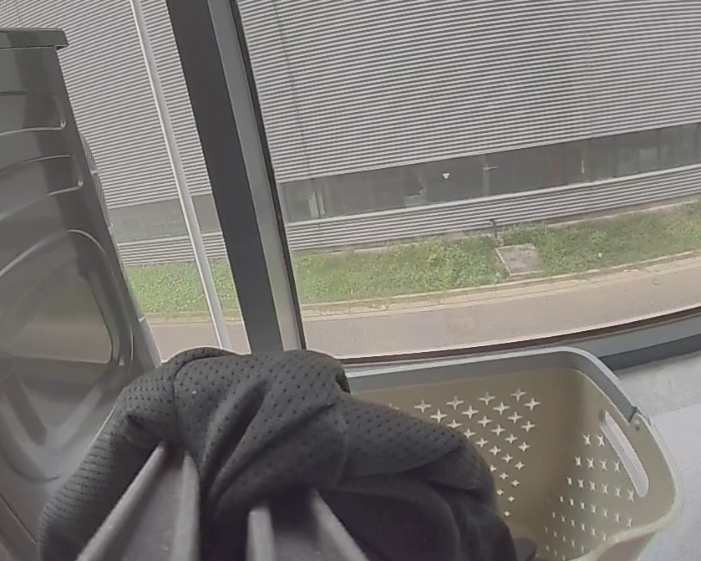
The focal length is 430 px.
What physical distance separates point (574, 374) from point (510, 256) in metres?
0.43

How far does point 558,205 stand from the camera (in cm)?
87.1

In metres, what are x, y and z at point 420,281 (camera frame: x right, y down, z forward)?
(0.148, 0.003, 0.952)

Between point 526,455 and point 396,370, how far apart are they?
0.785 ft

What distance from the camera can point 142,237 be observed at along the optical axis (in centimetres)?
86.8

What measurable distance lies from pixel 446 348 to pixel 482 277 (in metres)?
0.19

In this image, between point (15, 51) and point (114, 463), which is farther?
point (15, 51)

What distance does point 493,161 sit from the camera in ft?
2.70

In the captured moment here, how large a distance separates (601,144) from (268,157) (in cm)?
65.3

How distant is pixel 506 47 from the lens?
715mm

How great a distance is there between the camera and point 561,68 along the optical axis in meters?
0.73

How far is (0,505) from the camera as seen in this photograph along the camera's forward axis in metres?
0.32

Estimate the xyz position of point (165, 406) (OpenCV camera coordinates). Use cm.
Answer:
(-3.4, 2.6, 7.9)

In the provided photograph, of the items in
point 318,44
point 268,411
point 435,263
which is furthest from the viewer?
point 435,263

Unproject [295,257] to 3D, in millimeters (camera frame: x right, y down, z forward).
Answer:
(-114, -48, 924)

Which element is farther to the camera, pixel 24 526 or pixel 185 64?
pixel 185 64

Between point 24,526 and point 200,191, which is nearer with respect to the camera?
point 24,526

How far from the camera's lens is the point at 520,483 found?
631 mm

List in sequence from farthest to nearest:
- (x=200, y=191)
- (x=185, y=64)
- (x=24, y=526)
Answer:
(x=200, y=191) → (x=185, y=64) → (x=24, y=526)

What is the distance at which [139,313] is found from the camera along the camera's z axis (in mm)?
642

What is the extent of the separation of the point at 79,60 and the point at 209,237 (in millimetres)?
457

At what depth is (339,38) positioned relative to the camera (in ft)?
2.30

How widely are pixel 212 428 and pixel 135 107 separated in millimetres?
833
